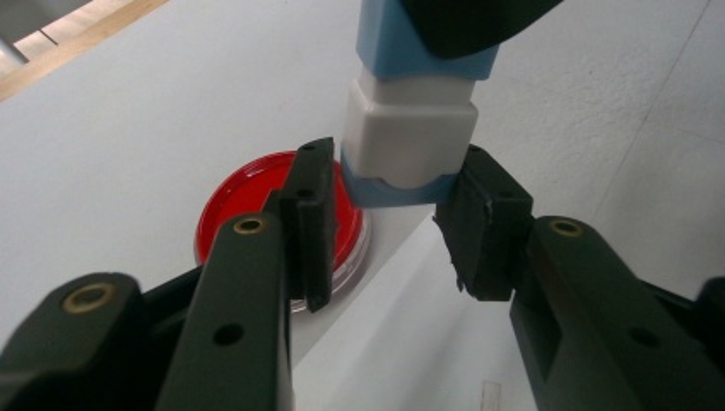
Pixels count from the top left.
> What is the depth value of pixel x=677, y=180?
16.0 cm
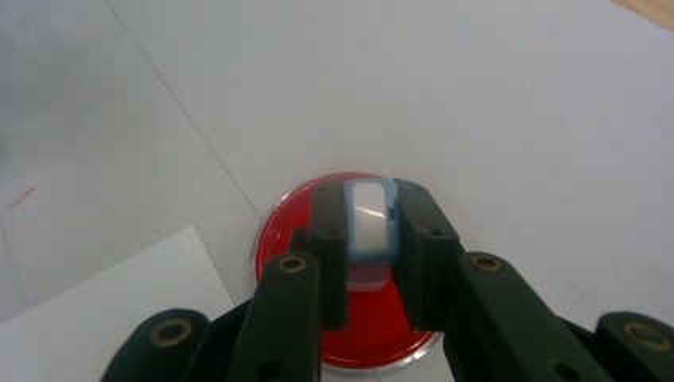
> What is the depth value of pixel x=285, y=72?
20.1 cm
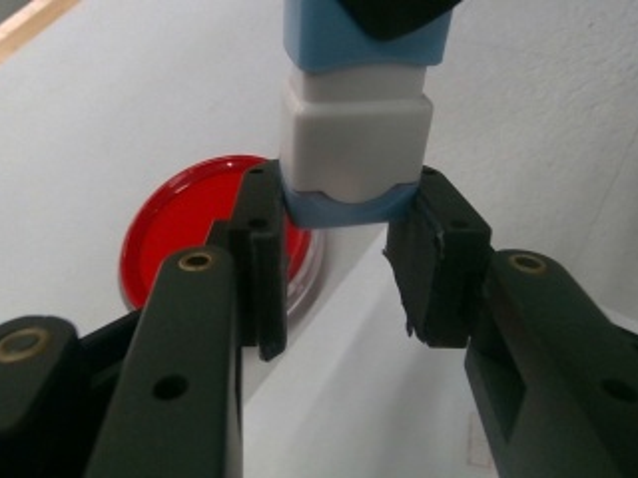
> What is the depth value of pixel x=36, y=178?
22.5 cm
